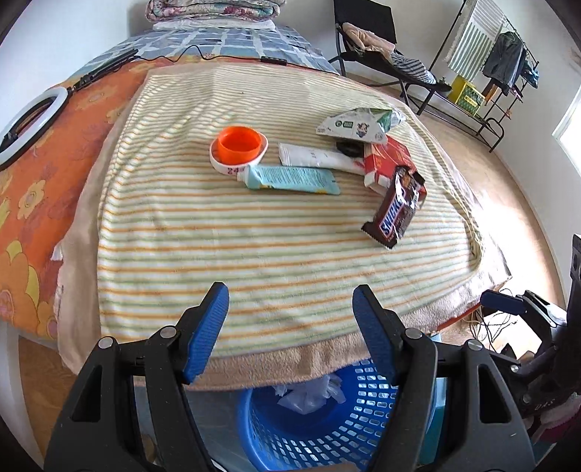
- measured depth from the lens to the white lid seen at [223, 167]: 21.1 cm.
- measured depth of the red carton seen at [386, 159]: 25.3 cm.
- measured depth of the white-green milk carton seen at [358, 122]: 25.6 cm.
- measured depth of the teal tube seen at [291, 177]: 22.5 cm.
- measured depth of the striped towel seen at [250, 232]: 19.5 cm.
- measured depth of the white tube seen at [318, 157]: 24.6 cm.
